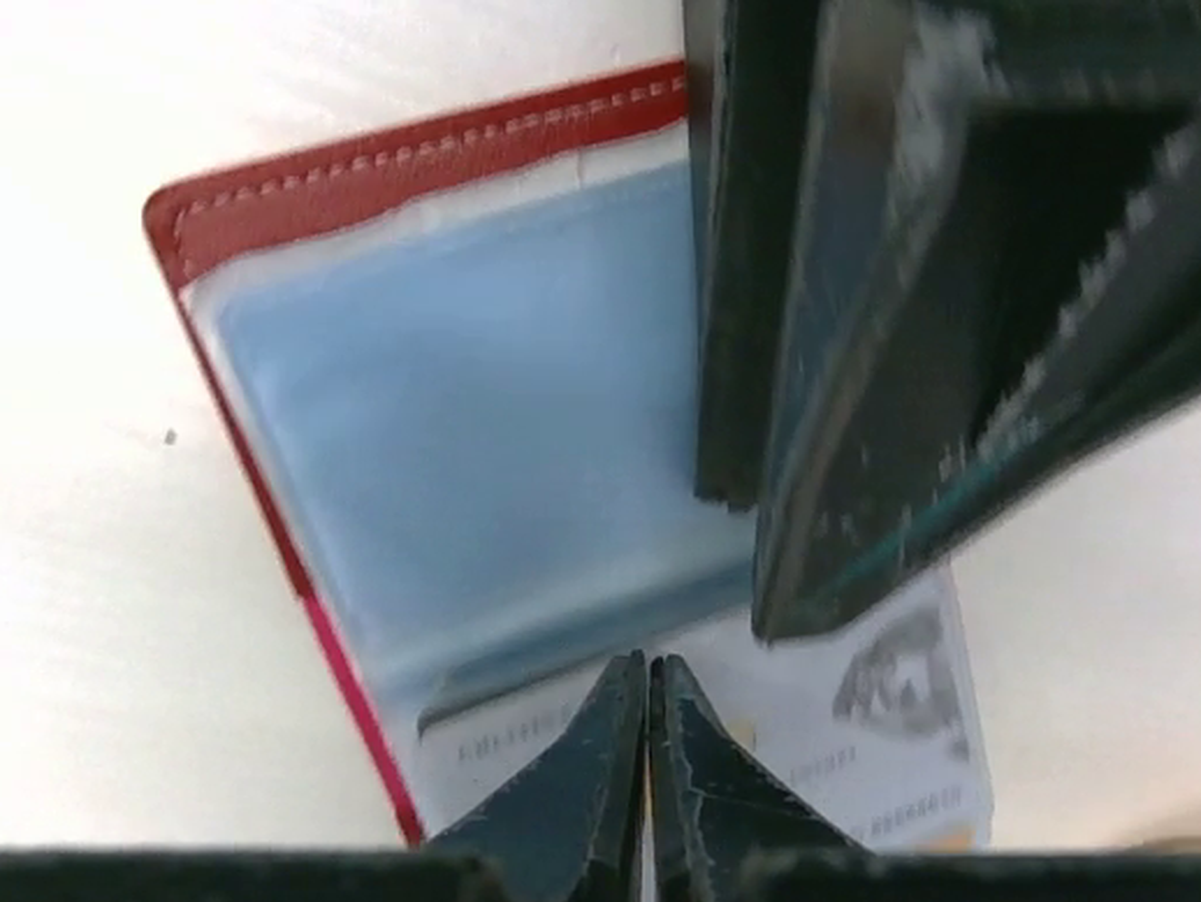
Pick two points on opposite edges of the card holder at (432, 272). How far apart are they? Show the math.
Physical span ≈ 8.0 cm
Edge pixels: (408, 127), (546, 676)
Span in pixels = √((546 - 408)² + (676 - 127)²) = 566 px
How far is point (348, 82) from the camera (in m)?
0.129
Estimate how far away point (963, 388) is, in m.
0.105
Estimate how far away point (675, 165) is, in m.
0.134
